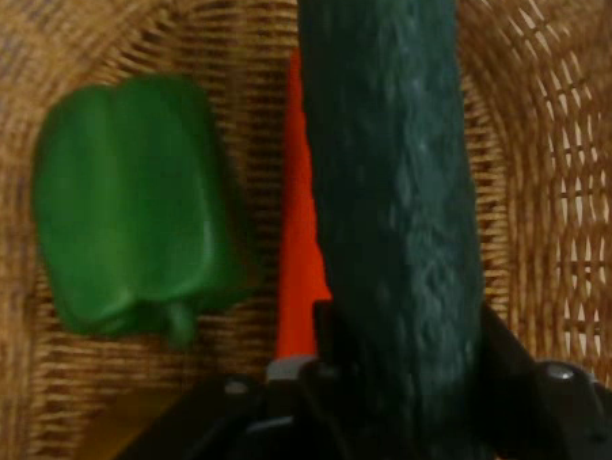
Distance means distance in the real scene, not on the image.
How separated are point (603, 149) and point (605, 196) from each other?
0.049 feet

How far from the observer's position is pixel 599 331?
273 mm

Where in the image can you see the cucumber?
(391,145)

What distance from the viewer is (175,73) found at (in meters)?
0.305

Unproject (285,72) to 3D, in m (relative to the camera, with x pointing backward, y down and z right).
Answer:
(-0.305, -0.059, -0.008)

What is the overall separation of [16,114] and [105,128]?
0.144 feet

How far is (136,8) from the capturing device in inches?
11.98

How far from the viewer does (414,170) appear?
5.57 inches

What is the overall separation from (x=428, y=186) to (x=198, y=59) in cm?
18.4

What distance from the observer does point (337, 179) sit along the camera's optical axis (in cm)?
14.7

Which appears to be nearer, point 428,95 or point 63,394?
point 428,95

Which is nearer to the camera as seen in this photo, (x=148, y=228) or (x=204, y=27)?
(x=148, y=228)

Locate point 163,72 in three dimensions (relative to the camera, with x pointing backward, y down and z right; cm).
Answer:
(-30.6, -6.0, -5.4)

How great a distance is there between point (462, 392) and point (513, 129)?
16.6 centimetres

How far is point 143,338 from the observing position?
304mm

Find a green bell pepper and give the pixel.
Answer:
[137, 208]

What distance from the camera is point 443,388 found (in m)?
0.145

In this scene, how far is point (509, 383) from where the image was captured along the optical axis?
0.141m

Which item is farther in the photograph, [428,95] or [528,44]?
[528,44]
